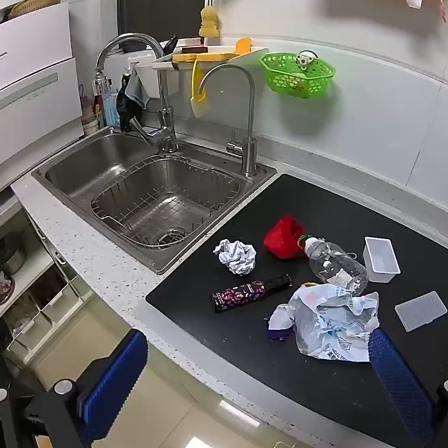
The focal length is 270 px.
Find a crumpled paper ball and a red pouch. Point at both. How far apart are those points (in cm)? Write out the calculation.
Crumpled paper ball: at (237, 256), depth ≈ 39.9 cm
Red pouch: at (284, 236), depth ≈ 41.8 cm
Offset in the image plane ≈ 8.0 cm
Depth offset = 41.8 - 39.9 = 1.9 cm
Distance = sqrt(offset in the image plane^2 + depth offset^2) = sqrt(8.0^2 + 1.9^2) = 8.2 cm
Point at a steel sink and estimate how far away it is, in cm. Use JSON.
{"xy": [153, 193], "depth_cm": 72.5}
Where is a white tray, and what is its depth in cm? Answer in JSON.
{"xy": [381, 260], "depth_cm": 43.3}
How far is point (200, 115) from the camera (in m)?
0.509
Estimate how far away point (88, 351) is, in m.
1.082
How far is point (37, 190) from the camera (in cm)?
58.5
